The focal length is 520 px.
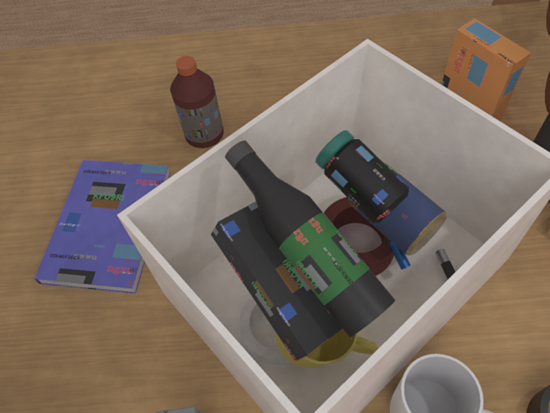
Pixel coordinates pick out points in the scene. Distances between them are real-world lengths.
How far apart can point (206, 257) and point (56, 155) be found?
1.187 ft

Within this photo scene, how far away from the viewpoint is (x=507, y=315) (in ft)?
2.32

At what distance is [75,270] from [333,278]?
43.4 cm

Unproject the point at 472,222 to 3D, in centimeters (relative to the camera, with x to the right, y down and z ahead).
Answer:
(28.6, 2.3, 75.5)

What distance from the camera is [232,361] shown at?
1.865 feet

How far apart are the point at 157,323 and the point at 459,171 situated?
0.47m

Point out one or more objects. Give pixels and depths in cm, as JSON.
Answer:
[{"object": "battery", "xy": [445, 263], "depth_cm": 73.7}, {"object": "bottle", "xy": [313, 245], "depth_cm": 51.8}, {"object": "book", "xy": [97, 229], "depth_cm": 80.1}]

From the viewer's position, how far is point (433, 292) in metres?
0.73

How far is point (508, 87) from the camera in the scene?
744 millimetres

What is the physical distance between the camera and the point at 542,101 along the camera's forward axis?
2.984 ft

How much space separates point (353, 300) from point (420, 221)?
0.18m

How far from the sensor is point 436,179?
75.8 centimetres

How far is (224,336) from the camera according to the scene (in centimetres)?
48.9

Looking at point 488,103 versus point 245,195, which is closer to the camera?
point 245,195

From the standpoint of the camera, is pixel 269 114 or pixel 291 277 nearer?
pixel 291 277

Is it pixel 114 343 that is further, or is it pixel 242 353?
pixel 114 343

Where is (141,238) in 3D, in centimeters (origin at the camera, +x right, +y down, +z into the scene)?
(-14.1, 3.4, 55.3)

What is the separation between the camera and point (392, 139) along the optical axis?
2.569 ft
